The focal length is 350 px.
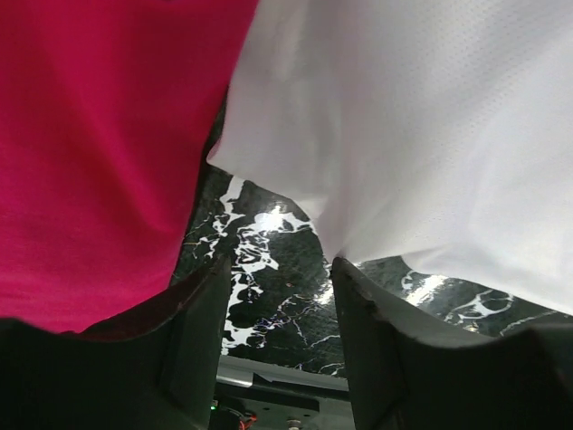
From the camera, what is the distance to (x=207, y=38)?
0.289 ft

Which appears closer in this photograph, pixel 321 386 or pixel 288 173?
pixel 288 173

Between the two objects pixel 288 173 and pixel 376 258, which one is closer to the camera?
pixel 288 173

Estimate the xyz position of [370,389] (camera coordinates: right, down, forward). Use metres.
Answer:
(0.020, 0.042, 0.083)

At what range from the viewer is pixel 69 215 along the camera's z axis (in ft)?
0.354

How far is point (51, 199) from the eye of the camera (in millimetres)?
102

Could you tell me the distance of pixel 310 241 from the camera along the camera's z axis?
6.95 inches

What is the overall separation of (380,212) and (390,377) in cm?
9.2

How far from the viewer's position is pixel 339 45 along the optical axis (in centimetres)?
11.3

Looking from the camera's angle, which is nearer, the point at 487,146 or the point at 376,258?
the point at 487,146

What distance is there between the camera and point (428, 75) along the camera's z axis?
117mm

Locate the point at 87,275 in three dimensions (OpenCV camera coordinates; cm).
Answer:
(-7.2, 2.2, 12.6)

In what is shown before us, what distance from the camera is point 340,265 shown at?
134 mm

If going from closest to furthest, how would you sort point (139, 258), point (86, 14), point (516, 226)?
point (86, 14) < point (139, 258) < point (516, 226)

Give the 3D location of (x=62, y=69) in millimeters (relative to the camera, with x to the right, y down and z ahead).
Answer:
(-52, -34, 81)

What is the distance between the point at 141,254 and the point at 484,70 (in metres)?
0.136

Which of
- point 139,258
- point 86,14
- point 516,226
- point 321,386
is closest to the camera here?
point 86,14

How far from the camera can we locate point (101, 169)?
4.07 inches

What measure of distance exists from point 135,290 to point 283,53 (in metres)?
0.109

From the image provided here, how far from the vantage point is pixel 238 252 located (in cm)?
18.4

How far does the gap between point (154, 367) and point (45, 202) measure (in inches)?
2.65

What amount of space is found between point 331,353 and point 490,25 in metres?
0.224
